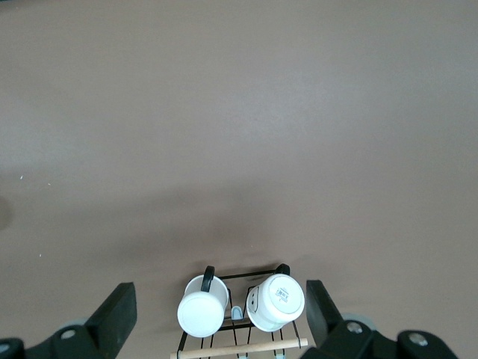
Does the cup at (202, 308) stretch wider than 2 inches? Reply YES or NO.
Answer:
YES
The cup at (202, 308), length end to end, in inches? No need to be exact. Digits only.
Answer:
4
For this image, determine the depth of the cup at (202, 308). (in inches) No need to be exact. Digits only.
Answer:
21
